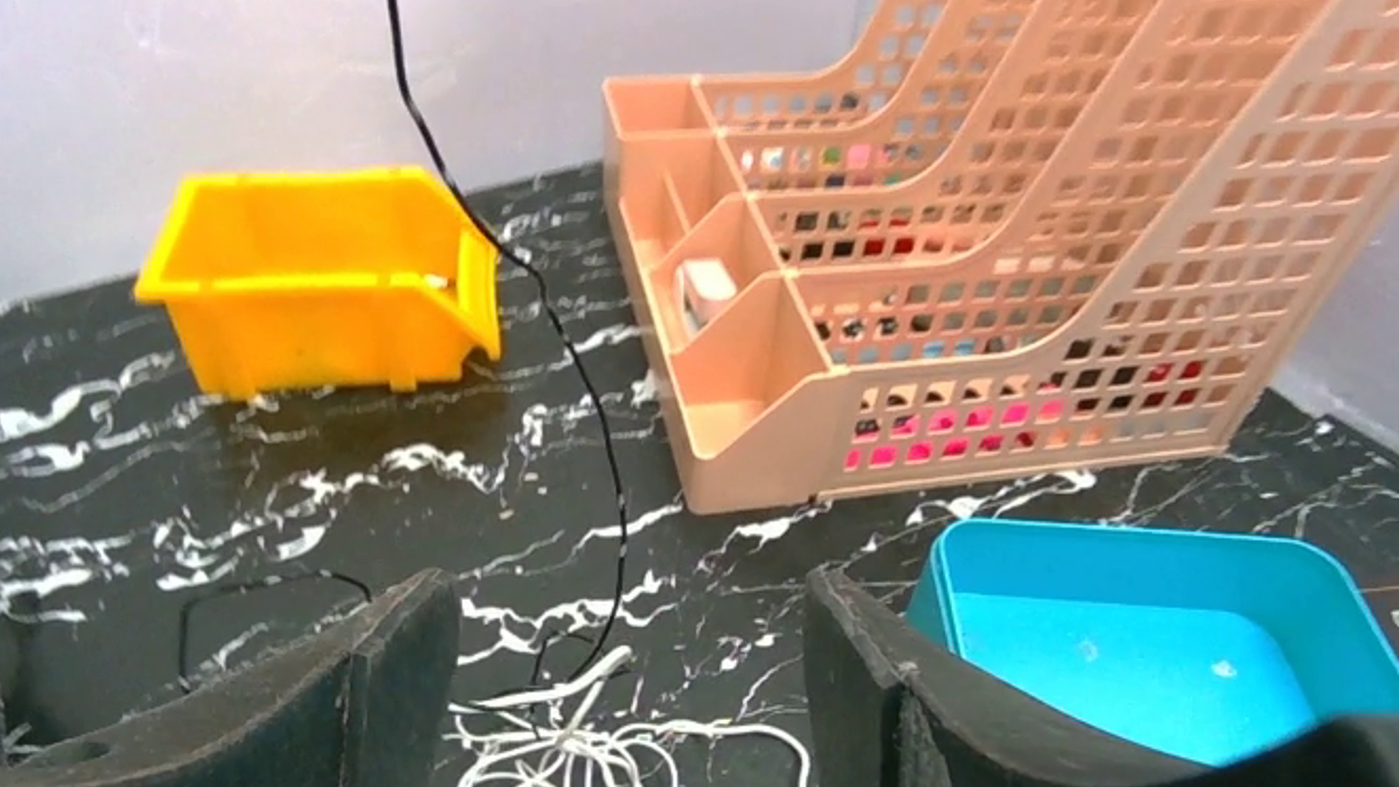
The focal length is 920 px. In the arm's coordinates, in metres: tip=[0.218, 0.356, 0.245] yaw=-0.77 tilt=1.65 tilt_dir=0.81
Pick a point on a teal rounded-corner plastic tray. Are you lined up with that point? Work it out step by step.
Teal rounded-corner plastic tray: pixel (1195, 640)
Where the gripper would land, going straight down: below the picture
Offset right in the picture ~ 0.273 m
Offset up in the picture ~ 0.157 m
Picture right, in the arm's axes = (cos(yaw), sin(yaw)) = (cos(-0.77), sin(-0.77)) = (0.718, -0.696)
Picture up, in the arm's axes = (-sin(yaw), cos(yaw)) = (0.696, 0.718)
Move = offset right * picture right + offset up * picture up = 0.273 * (0.718, -0.696) + 0.157 * (0.696, 0.718) = (0.305, -0.077) m
New position = tip + move = (0.218, 0.356) + (0.305, -0.077) = (0.523, 0.279) m
Distance to move = sqrt(0.305**2 + (-0.077)**2) = 0.315 m
Lined up (within 0.02 m)? 0.315 >= 0.02, so no
